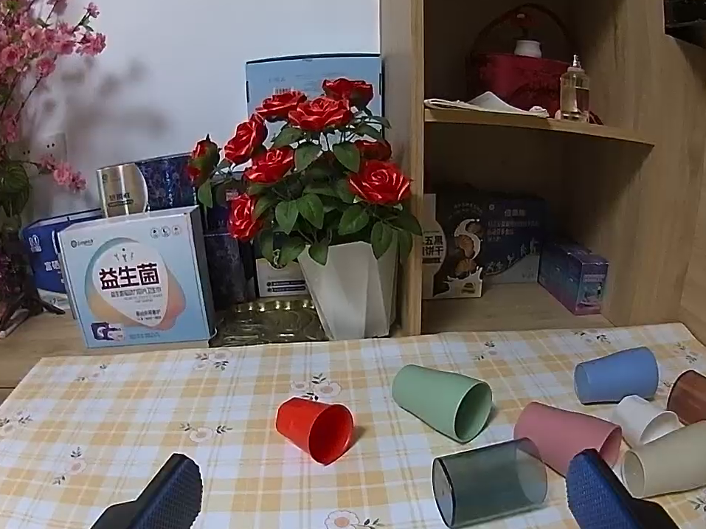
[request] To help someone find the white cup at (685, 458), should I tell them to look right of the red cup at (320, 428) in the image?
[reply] Yes.
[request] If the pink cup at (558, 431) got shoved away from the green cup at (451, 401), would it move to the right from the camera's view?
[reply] Yes.
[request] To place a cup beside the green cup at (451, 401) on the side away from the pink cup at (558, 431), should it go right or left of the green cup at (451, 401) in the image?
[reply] Left.
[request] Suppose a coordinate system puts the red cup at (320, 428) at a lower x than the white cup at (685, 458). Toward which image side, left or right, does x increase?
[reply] Right.
